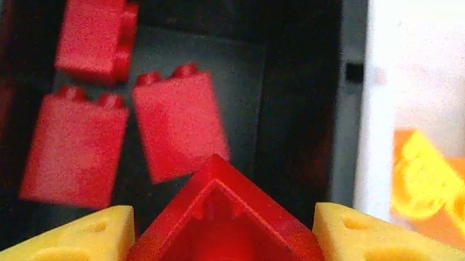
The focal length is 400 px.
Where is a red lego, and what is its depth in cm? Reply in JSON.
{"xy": [78, 142], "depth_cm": 14.8}
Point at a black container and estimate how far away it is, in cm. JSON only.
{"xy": [274, 24], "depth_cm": 16.6}
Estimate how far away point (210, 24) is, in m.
0.178
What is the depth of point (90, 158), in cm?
14.8
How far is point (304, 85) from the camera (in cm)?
15.1
